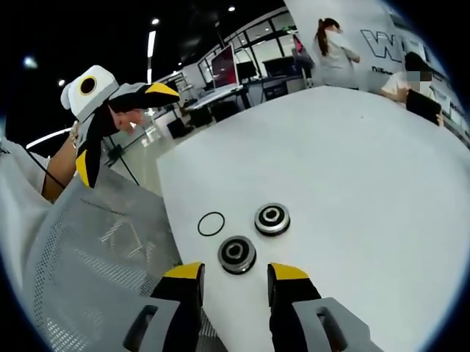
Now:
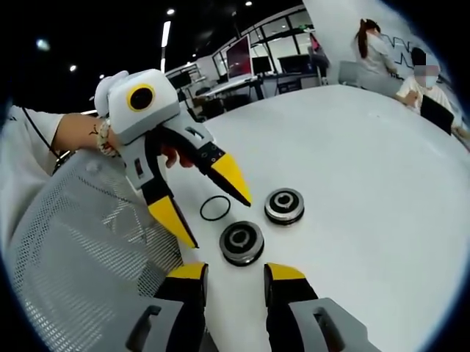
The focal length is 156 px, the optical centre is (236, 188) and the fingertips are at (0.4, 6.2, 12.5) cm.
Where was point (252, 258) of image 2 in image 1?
[247, 267]
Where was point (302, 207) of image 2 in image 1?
[288, 219]
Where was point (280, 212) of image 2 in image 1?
[269, 225]
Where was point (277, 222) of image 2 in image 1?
[266, 234]
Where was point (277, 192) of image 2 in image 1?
[265, 207]
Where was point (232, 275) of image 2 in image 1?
[231, 282]
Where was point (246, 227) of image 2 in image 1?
[239, 241]
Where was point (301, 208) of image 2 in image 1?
[287, 220]
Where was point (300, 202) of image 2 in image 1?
[286, 215]
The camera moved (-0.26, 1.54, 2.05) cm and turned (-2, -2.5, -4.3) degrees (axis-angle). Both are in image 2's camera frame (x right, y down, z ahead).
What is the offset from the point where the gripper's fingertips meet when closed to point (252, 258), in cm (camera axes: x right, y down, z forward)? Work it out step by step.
Same point in image 1: (247, 267)
Lens distortion: small
With the camera's turn undone = (247, 267) rotated by (2, 2.5, 4.3) degrees = (248, 261)
Shift in x = 248 - 252 = -4 px, too small to triangulate
Depth ≈ 13.0 cm
Right of the camera ≈ 1.5 cm
Down from the camera ≈ 6.3 cm
Offset = (right, down, depth) - fingertips = (1.5, 6.3, 13.0) - (0.4, 6.2, 12.5) = (1.1, 0.1, 0.5) cm
Between the fingers? yes
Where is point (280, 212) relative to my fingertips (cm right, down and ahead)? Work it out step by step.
Same point in image 1: (269, 225)
Lens distortion: too large to triangulate
Depth ≈ 15.0 cm
Right of the camera ≈ 4.5 cm
Down from the camera ≈ 2.4 cm
Offset = (right, down, depth) - fingertips = (4.5, 2.4, 15.0) - (0.4, 6.2, 12.5) = (4.1, -3.8, 2.5) cm
Between the fingers? no
